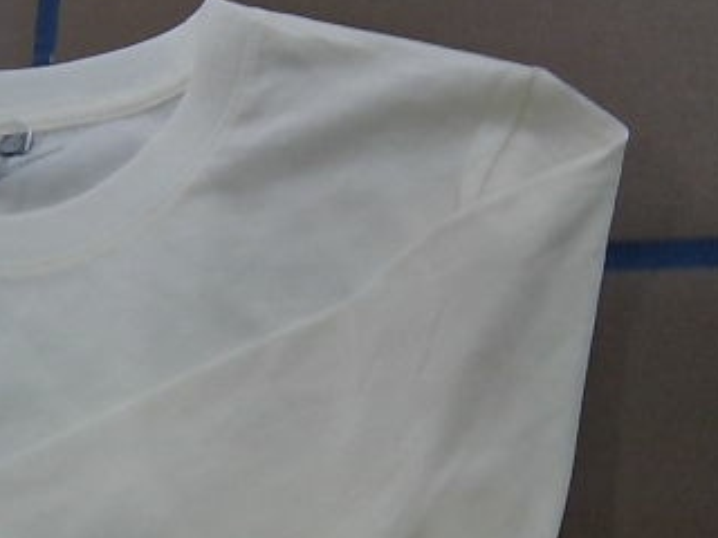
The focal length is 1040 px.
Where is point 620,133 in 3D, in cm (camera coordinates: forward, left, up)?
(35.9, -8.7, 4.5)

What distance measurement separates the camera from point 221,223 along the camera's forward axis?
0.383 meters

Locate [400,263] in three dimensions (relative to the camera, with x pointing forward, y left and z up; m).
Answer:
(0.363, -0.014, 0.002)

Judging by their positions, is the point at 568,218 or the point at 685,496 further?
the point at 568,218

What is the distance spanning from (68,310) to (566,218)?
186 millimetres

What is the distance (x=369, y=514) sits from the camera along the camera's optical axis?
0.343 meters

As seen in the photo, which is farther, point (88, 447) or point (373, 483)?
point (88, 447)

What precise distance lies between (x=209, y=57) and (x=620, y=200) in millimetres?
165

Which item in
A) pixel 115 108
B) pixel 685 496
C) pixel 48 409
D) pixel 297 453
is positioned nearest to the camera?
pixel 685 496

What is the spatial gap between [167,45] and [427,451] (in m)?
0.192

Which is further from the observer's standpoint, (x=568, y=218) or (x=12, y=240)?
(x=12, y=240)

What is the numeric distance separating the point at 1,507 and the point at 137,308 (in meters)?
0.091

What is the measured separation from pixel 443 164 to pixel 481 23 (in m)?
0.058

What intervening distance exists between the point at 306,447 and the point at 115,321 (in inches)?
3.53

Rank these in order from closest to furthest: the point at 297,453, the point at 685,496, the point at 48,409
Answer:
1. the point at 685,496
2. the point at 297,453
3. the point at 48,409

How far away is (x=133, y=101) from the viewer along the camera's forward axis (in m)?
0.411

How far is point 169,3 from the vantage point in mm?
424

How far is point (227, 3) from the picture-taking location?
16.23 inches

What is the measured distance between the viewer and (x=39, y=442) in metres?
0.379

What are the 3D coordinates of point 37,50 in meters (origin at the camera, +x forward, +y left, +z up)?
(0.434, 0.134, 0.091)

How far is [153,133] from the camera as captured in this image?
40.4cm

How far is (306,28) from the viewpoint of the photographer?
39.9 centimetres

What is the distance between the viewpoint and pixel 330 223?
0.371m
